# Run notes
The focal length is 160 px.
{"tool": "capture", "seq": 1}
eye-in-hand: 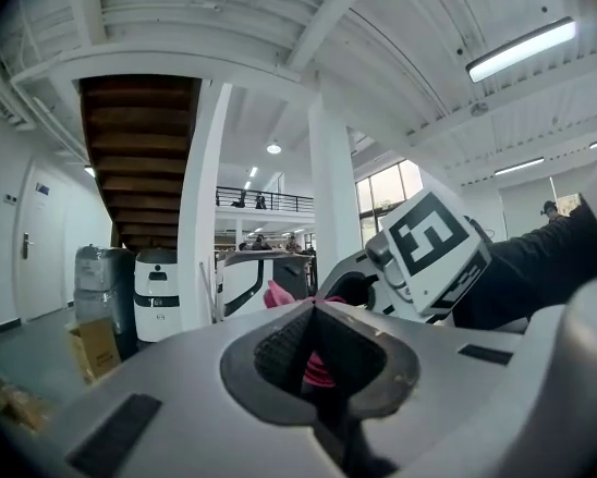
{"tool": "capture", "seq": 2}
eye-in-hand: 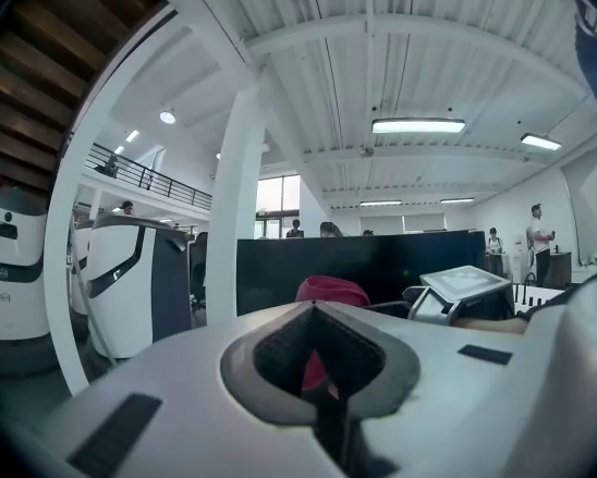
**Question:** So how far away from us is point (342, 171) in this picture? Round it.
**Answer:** 329 cm

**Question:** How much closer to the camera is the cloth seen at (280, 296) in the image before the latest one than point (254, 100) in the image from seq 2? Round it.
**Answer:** 92 cm

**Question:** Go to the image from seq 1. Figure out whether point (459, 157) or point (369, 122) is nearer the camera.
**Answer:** point (369, 122)

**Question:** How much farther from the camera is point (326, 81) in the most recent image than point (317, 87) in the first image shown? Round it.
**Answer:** 18 cm

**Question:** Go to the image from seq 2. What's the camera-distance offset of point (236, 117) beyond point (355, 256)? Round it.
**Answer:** 92 cm

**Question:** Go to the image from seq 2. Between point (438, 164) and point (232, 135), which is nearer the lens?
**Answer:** point (232, 135)

